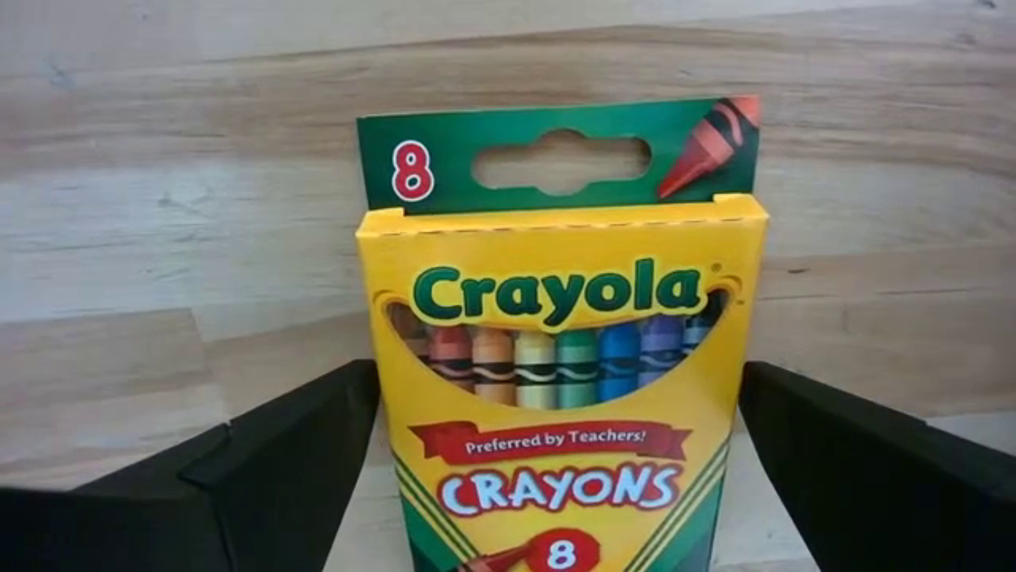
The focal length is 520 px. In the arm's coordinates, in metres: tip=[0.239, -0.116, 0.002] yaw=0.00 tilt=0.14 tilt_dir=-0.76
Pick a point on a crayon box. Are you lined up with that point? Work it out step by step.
Crayon box: pixel (565, 358)
Spot straight below the gripper: (559, 379)
Error right in the picture ≈ -0.001 m
Error up in the picture ≈ 0.014 m
Picture right, in the arm's axes = (cos(yaw), sin(yaw)) = (cos(0.00), sin(0.00)) = (1.000, 0.000)
Picture up, in the arm's axes = (-sin(yaw), cos(yaw)) = (0.000, 1.000)
Move = error right * picture right + error up * picture up = -0.001 * (1.000, 0.000) + 0.014 * (0.000, 1.000) = (-0.001, 0.014) m
New position = tip + move = (0.239, -0.116) + (-0.001, 0.014) = (0.238, -0.102) m
Distance to move = sqrt((-0.001)^2 + 0.014^2) = 0.014 m
Lined up (within 0.02 m)? 0.014 < 0.02, so yes
